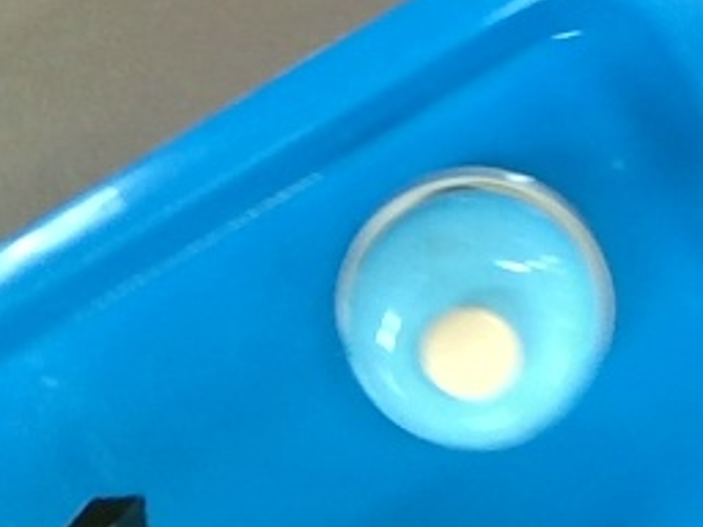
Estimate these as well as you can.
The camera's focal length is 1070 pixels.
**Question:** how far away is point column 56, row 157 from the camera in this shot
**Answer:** About 27.2 centimetres

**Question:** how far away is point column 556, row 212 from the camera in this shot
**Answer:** About 24.1 centimetres

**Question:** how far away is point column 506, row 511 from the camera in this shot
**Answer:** About 27.9 centimetres

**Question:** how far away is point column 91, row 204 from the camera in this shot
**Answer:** About 23.6 centimetres

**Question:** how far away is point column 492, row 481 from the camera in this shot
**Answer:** About 27.8 centimetres

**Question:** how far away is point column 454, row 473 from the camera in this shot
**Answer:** About 27.8 centimetres

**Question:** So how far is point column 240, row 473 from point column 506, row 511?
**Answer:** About 6.8 centimetres

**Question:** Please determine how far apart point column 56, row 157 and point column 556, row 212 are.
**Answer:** About 12.2 centimetres

